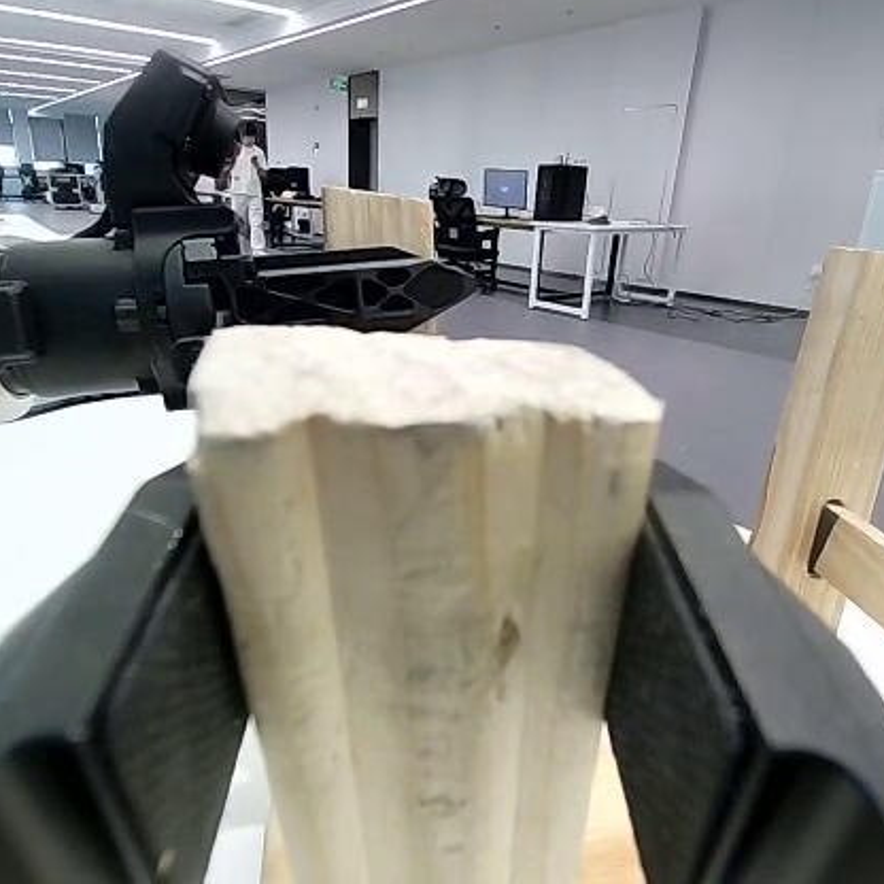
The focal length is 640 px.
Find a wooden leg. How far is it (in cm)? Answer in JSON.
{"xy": [421, 502], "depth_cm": 6.4}
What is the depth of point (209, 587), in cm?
6.7
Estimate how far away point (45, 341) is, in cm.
17.7
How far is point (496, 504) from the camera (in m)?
0.066
